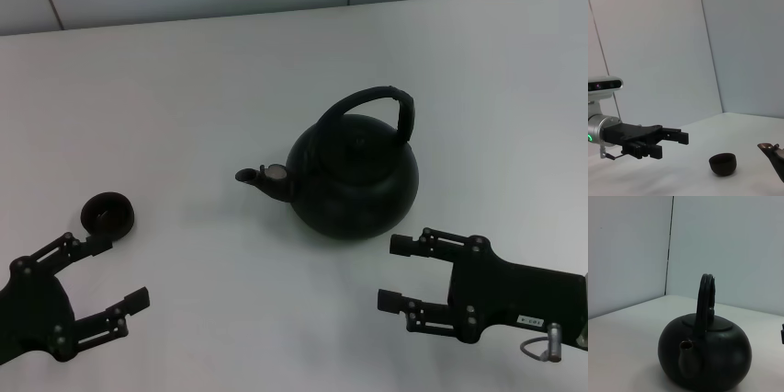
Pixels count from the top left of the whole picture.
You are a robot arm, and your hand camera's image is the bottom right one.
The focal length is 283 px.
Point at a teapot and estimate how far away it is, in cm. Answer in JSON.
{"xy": [705, 357], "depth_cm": 34.8}
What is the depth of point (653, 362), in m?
0.465
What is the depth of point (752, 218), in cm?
83.4
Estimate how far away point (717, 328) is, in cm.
38.0
